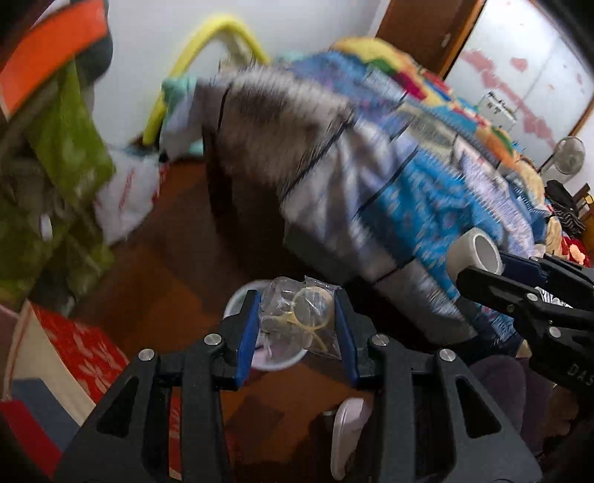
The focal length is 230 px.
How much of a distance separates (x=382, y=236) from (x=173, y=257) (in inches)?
23.42

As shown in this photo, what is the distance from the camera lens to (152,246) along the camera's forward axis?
633 millimetres

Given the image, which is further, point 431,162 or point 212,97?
point 431,162

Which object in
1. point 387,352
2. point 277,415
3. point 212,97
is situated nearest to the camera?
point 387,352

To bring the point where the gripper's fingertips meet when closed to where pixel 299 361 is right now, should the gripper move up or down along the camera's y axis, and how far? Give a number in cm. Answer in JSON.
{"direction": "down", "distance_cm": 30.4}

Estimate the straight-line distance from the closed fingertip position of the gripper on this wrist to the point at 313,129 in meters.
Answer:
0.253

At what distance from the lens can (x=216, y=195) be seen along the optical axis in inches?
24.15

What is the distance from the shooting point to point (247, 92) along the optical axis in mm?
305

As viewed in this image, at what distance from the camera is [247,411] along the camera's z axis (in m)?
0.474

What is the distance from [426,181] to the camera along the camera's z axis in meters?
0.323

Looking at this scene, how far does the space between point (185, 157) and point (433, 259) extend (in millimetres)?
934

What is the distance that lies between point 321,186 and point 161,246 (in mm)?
572

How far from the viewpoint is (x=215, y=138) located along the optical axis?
1.349 ft

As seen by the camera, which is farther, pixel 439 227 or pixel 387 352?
pixel 439 227

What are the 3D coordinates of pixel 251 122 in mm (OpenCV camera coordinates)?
(-74, -193, 334)

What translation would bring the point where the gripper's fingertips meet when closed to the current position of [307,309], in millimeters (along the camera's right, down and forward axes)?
(5, -1, -24)

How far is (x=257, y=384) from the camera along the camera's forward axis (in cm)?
51.9

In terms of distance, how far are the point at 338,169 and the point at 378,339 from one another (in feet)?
0.937

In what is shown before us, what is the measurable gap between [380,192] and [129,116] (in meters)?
0.960

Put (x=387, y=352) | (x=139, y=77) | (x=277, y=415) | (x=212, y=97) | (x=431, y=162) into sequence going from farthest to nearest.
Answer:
(x=139, y=77)
(x=277, y=415)
(x=431, y=162)
(x=212, y=97)
(x=387, y=352)

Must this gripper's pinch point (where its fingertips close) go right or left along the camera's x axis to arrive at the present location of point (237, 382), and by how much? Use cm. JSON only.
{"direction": "left", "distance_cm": 2.0}

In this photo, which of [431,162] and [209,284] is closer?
[431,162]

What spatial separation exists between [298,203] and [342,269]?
1.218 ft

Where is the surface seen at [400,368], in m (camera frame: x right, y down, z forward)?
(0.034, 0.042, 0.061)

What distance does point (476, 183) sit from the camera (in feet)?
1.218

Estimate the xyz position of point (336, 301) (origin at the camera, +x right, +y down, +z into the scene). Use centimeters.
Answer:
(1.9, 3.0, 10.7)

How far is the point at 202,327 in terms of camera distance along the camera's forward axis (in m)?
0.562
